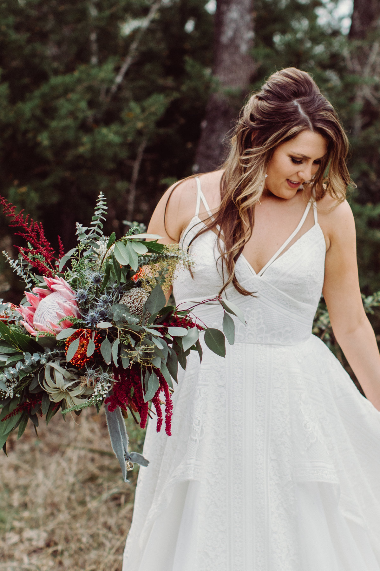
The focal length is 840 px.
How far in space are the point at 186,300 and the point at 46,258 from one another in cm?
50

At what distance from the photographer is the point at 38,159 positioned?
6.10 metres

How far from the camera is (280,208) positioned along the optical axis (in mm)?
2610

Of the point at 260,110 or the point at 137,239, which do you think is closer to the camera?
the point at 137,239

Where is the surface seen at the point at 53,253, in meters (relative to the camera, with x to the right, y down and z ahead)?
(-0.35, -0.08, 2.21)

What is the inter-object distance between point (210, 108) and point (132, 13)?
1.06m

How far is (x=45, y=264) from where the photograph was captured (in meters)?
2.16

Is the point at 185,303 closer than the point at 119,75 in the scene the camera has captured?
Yes

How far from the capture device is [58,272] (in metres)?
2.16

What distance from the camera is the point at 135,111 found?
19.6ft

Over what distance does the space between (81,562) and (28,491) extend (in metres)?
0.97

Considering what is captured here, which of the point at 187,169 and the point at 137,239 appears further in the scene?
the point at 187,169

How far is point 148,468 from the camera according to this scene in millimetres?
2681

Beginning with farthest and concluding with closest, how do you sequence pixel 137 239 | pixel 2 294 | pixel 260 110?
1. pixel 2 294
2. pixel 260 110
3. pixel 137 239

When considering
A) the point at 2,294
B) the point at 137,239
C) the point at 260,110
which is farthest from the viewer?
the point at 2,294

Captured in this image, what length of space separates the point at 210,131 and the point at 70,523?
290cm

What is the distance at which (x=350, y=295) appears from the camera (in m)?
2.77

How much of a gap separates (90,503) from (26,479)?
2.59 feet

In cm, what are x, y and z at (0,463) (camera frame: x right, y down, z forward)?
(-125, 118, 566)

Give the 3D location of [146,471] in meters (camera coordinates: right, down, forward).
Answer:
(-0.14, 0.60, 2.69)

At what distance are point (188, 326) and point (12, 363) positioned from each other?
1.44ft

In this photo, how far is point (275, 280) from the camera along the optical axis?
8.19 ft

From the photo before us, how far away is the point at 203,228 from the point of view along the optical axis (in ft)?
8.23
